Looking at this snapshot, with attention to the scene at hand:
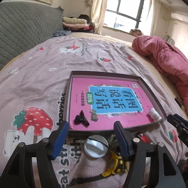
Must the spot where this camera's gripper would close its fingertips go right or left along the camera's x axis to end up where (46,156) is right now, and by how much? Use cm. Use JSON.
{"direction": "left", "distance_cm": 3.3}

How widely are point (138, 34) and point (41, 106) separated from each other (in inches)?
129.85

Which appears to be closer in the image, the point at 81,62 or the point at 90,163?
the point at 90,163

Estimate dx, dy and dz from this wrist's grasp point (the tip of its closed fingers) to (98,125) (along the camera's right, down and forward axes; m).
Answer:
(0.014, 0.032, 0.076)

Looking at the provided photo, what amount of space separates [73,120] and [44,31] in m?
1.130

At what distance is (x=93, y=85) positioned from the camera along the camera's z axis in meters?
0.312

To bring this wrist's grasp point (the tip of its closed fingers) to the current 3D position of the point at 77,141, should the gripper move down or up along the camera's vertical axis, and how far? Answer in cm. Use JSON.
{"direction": "down", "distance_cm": 5.9}

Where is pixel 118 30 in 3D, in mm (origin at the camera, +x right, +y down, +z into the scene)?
(805, -2053, 2275)

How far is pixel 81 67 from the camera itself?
0.407 metres

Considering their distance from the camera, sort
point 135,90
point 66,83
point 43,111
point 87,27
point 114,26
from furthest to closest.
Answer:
point 114,26 → point 87,27 → point 135,90 → point 66,83 → point 43,111

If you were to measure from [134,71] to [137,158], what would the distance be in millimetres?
522

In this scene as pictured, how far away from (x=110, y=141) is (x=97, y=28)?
2652mm

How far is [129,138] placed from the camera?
0.249 ft

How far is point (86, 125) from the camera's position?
0.197m

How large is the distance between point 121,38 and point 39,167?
3192 millimetres

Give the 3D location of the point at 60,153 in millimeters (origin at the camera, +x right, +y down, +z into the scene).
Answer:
(-68, 119, 143)

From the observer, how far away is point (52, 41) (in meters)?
0.651

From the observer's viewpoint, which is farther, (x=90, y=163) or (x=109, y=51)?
(x=109, y=51)

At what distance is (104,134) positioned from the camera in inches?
6.95

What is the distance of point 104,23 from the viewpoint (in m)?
2.559

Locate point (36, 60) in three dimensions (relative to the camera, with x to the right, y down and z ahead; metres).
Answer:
(-0.313, -0.191, 0.393)

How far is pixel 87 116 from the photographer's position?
217mm

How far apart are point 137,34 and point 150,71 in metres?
2.637

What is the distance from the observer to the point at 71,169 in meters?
0.124

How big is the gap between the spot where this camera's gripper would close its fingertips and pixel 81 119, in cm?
7.0

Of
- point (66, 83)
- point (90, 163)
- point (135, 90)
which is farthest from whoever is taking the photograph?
point (135, 90)

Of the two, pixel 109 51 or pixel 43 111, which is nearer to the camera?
pixel 43 111
